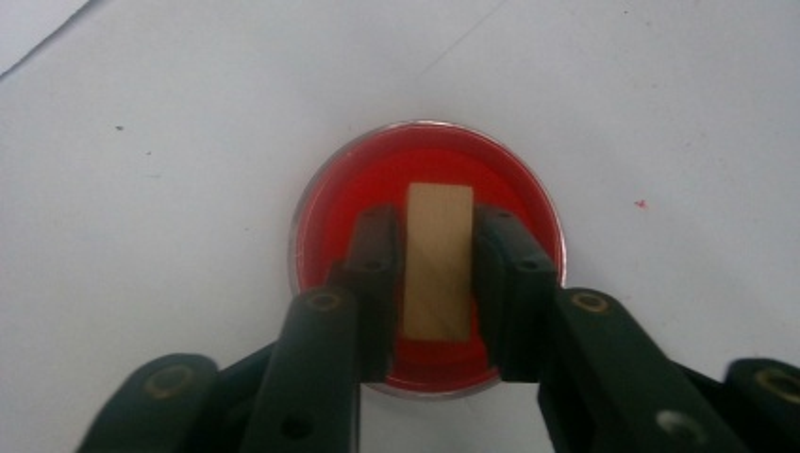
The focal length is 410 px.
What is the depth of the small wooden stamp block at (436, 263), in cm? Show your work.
Real size ≈ 3.7 cm
Edges: (435, 341), (438, 184)
Size in the image = √((438 − 435)² + (341 − 184)²) = 157 px
Depth = focal length × real size / size in the image = 410 × 3.7 / 157 = 9.7 cm
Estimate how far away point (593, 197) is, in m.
0.137
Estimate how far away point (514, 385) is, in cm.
12.5
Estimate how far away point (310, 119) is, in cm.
13.3
